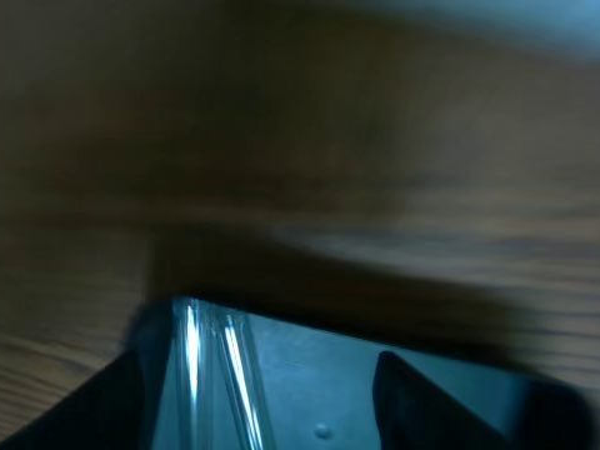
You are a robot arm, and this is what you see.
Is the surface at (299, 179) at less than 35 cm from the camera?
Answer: Yes.
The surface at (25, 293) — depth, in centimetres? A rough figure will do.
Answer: I'd say 19 cm.
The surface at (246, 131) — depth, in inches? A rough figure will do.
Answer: That's 8 in.
